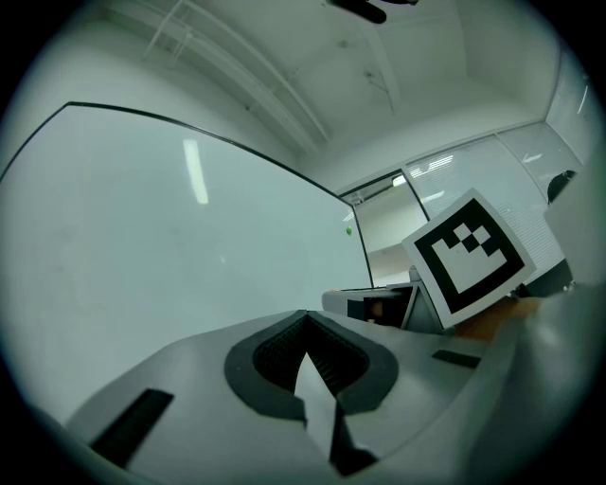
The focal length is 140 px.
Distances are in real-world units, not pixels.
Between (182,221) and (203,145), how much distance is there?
21.7 cm

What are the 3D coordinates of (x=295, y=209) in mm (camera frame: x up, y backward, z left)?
(88, -396, 24)

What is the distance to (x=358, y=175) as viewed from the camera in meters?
1.493

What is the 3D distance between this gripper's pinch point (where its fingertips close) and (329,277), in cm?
28.5

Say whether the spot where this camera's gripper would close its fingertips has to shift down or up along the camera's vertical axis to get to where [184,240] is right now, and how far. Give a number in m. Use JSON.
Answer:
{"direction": "up", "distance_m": 0.055}

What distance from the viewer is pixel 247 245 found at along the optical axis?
0.265m

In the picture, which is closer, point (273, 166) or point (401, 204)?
point (273, 166)

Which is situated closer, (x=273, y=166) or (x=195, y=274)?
(x=195, y=274)

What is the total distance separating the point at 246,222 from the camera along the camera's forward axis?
0.925 ft

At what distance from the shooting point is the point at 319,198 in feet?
1.651

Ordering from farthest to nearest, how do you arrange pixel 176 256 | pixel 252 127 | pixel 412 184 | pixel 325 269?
pixel 252 127
pixel 412 184
pixel 325 269
pixel 176 256

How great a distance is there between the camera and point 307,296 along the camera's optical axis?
311mm

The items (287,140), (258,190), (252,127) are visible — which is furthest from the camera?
(287,140)

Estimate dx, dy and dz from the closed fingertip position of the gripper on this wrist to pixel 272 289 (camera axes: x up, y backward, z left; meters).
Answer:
(-0.040, -0.154, 0.070)

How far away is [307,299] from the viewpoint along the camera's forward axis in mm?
307

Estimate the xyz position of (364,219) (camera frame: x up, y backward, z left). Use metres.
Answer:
(0.522, -3.253, -1.431)

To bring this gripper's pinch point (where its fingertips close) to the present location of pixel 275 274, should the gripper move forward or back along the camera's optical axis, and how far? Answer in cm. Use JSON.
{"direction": "forward", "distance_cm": 17.1}

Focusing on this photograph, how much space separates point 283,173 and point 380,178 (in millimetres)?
1383

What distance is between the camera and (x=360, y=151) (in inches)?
61.24

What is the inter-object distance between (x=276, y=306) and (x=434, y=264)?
253 millimetres

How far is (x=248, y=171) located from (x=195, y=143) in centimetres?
15.4

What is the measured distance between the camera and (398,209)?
2786 mm

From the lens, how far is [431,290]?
0.067 meters

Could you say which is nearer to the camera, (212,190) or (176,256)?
(176,256)

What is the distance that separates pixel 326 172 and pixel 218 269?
1878 mm

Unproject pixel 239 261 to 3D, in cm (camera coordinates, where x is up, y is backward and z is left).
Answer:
(-3.8, -24.3, 11.8)
